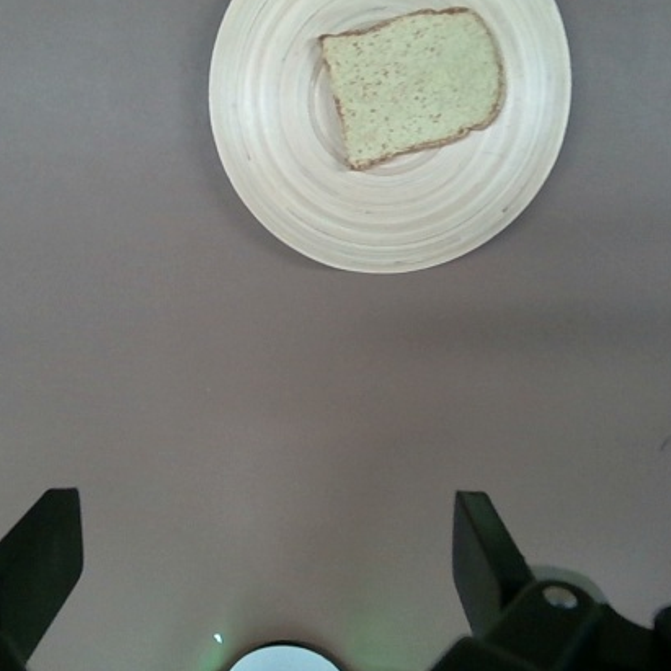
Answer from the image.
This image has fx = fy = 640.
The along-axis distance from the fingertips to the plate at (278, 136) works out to 41.4 centimeters.
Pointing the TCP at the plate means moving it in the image up.
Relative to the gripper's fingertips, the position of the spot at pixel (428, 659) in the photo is lower.
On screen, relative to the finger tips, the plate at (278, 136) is higher.
